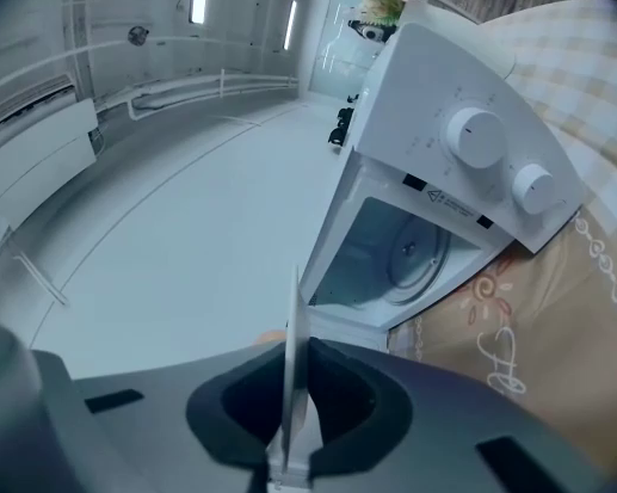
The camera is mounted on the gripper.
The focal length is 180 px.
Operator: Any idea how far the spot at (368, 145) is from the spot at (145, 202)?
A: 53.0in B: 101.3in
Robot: A
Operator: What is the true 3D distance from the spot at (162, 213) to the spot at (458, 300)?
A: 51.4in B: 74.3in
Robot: A
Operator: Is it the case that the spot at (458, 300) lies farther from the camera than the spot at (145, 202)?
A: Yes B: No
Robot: B
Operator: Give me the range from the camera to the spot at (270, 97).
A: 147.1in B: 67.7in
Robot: A
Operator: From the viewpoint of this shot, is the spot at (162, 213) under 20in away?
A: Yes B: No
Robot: B
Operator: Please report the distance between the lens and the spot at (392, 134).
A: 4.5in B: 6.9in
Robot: A
